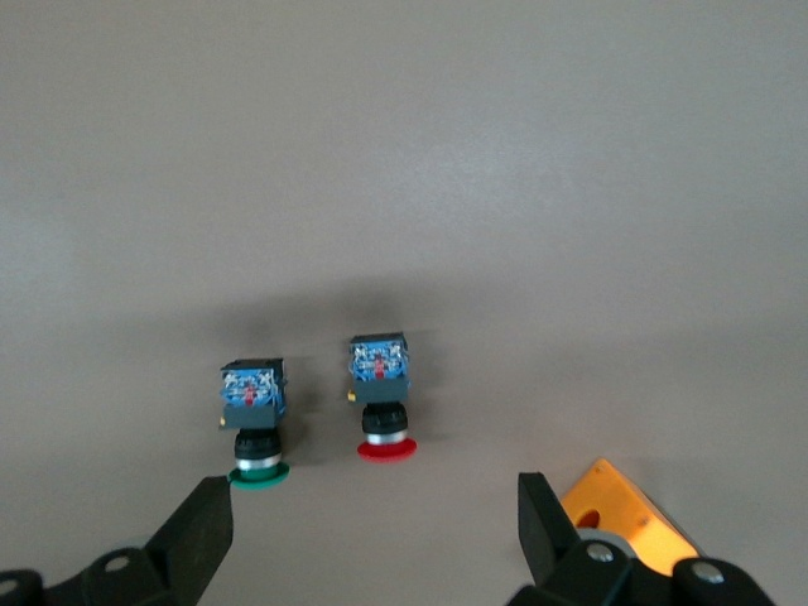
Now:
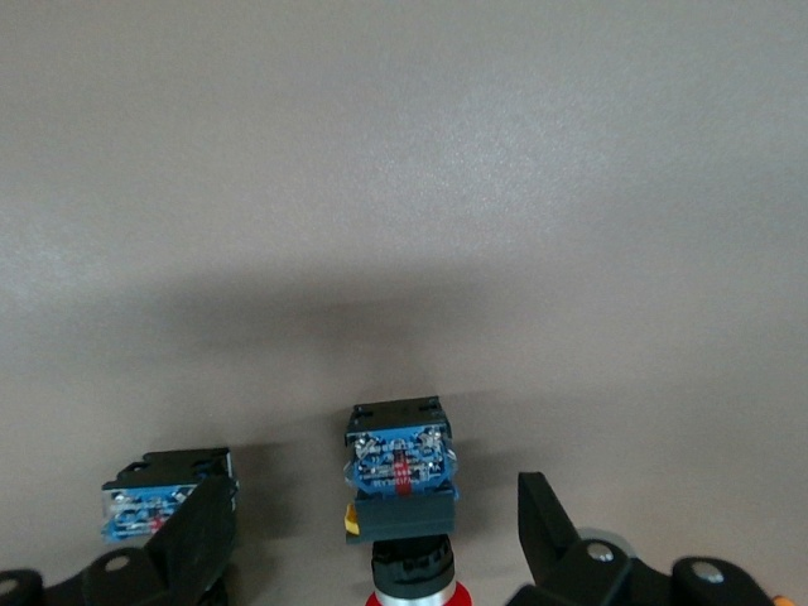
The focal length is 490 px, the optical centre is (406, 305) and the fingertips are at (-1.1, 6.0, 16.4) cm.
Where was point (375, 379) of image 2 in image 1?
[367, 322]
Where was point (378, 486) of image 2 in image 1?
[366, 373]
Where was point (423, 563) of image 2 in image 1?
[389, 417]
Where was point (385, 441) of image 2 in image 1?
[370, 348]
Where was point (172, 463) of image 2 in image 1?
[253, 362]
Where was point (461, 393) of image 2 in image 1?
[417, 330]
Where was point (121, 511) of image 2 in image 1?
[229, 383]
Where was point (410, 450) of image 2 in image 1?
[383, 354]
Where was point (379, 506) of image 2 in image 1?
[366, 385]
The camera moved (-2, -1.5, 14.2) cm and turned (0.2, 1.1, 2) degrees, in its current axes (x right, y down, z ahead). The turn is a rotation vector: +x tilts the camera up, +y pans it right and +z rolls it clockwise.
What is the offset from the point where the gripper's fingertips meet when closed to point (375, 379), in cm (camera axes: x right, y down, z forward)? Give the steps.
In image 1: (367, 322)
Lens distortion: small
Corrected for the turn = (367, 322) rotated by (-0.2, -1.1, -2) degrees = (358, 325)
Disparity in y = 325 - 379 = -54 px
Pixels from centre = 325 - 305 = 20 px
Depth = (focal length × move down - pixels from centre × move ahead) / disparity = (490 × (-1.5) - 20 × 14.2) / (-54) = (-735 - 284) / (-54) = -1019 / (-54) = 18.9 cm
Right of the camera = (x - centre x) × depth / focal length = (375 - 406) × 18.9 / 490 = -1.2 cm
Down from the camera = (y - centre y) × depth / focal length = (379 - 305) × 18.9 / 490 = 2.9 cm
Offset = (right, down, depth) - fingertips = (-1.2, 2.9, 18.9) - (-1.1, 6.0, 16.4) = (-0.1, -3.1, 2.5) cm
Between the fingers? no
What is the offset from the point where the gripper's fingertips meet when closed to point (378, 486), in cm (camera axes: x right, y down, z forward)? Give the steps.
In image 1: (366, 373)
Lens distortion: small
Corrected for the turn = (366, 373) rotated by (-0.2, -1.1, -2) degrees = (359, 376)
Disparity in y = 376 - 486 = -110 px
Pixels from centre = 376 - 305 = 71 px
Depth = (focal length × move down - pixels from centre × move ahead) / disparity = (490 × (-1.5) - 71 × 14.2) / (-110) = (-735 - 1008.2) / (-110) = -1743.2 / (-110) = 15.8 cm
Right of the camera = (x - centre x) × depth / focal length = (378 - 406) × 15.8 / 490 = -0.9 cm
Down from the camera = (y - centre y) × depth / focal length = (486 - 305) × 15.8 / 490 = 5.8 cm
Offset = (right, down, depth) - fingertips = (-0.9, 5.8, 15.8) - (-1.1, 6.0, 16.4) = (0.2, -0.2, -0.6) cm
Between the fingers? yes
